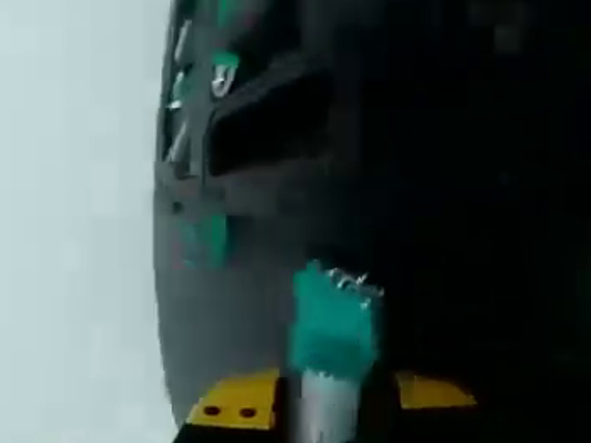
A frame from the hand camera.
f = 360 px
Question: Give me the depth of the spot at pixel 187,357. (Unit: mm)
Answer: Maybe 408 mm.

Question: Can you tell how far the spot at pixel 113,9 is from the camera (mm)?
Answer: 460 mm, roughly.

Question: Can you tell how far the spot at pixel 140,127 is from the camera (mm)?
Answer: Roughly 514 mm.

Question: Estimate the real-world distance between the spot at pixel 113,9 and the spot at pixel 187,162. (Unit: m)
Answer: About 0.439 m apart.

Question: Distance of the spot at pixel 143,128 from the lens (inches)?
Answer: 20.4 in.

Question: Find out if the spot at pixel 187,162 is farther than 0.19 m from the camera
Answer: yes

